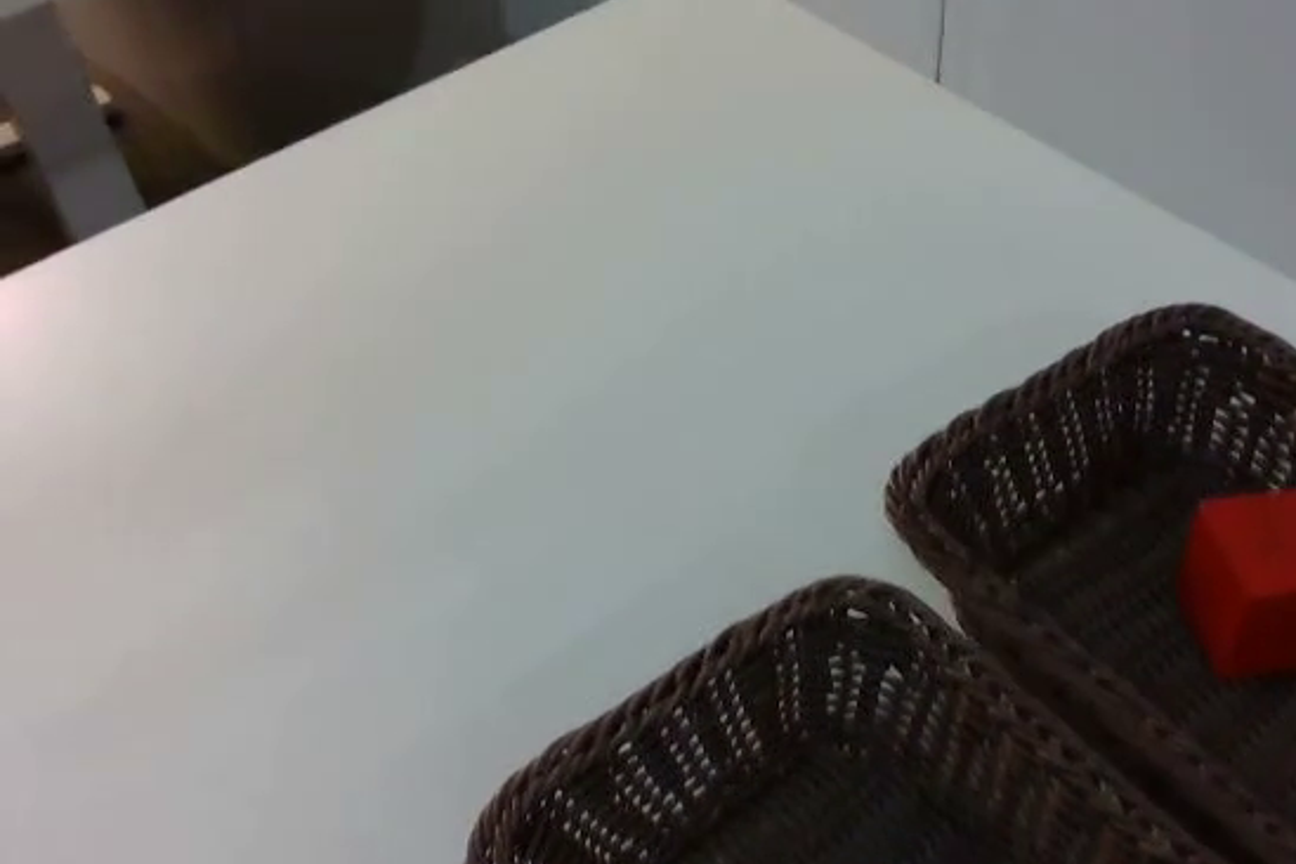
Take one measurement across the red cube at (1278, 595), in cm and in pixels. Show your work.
True size ≈ 6.7 cm
Edges: (1269, 494), (1286, 670)
Size in pixels = √((1286 − 1269)² + (670 − 494)²) = 177 px
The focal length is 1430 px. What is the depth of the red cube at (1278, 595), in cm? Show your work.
Depth = focal length × true size / size in pixels = 1430 × 6.7 / 177 = 54.1 cm
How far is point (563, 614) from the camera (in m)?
0.615
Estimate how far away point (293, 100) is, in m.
1.839
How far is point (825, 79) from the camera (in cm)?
86.8
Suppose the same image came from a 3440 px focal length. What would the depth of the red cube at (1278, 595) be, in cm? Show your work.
Depth = focal length × true size / size in pixels = 3440 × 6.7 / 177 = 130.2 cm
